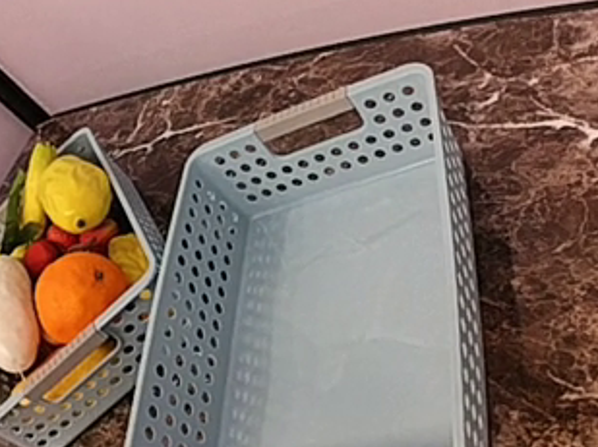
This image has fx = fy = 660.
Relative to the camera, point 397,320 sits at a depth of 43.3 centimetres.
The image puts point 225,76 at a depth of 74.9 centimetres.
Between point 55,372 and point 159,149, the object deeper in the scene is point 159,149.
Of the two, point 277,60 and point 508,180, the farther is point 277,60.
